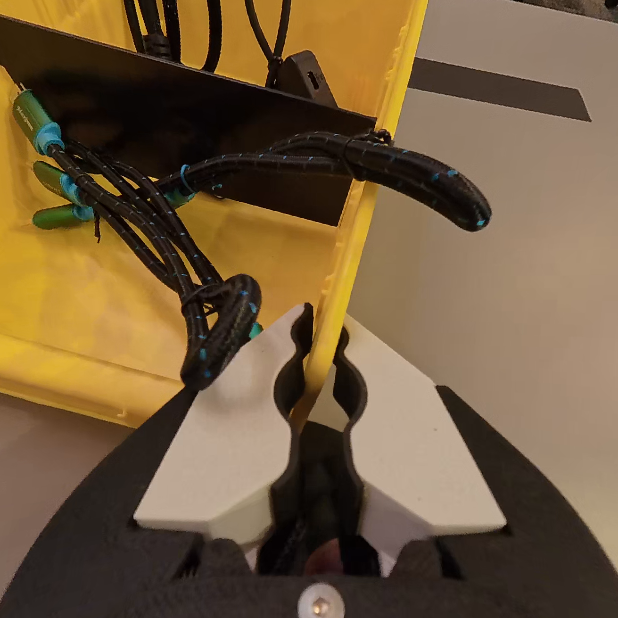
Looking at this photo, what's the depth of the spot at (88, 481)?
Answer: 0.068 meters
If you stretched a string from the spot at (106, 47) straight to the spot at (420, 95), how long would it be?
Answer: 0.265 meters
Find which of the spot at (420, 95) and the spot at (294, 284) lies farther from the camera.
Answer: the spot at (420, 95)
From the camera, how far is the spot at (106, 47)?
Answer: 0.190 meters
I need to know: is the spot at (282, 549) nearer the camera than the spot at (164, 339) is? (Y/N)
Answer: Y
